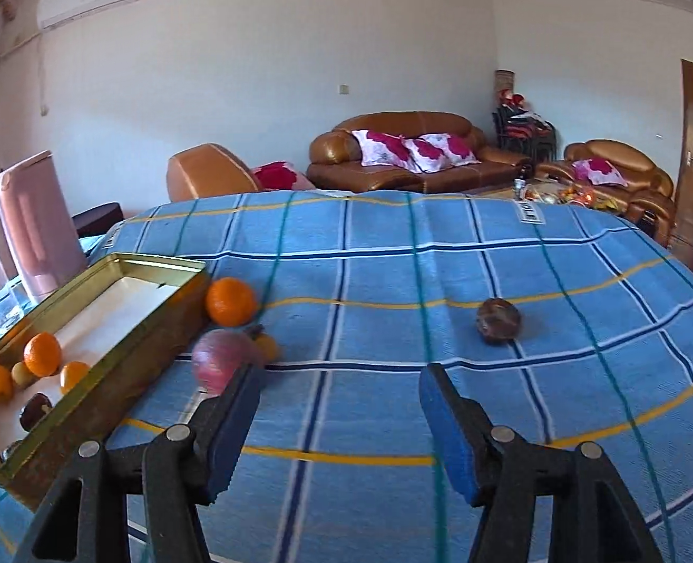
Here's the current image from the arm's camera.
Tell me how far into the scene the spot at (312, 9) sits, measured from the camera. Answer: 2.07m
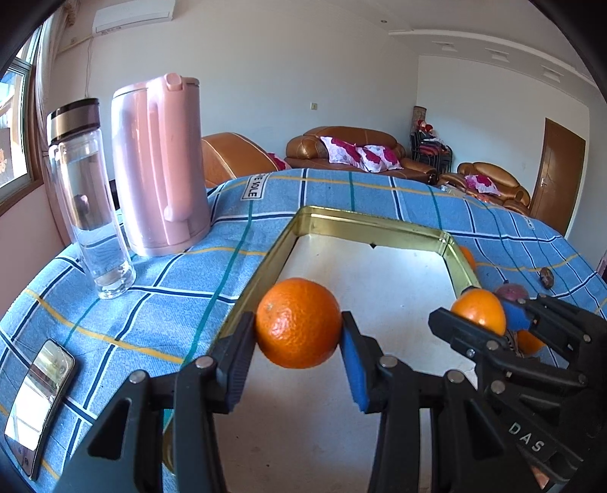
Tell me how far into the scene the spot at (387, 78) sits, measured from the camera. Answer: 2.71m
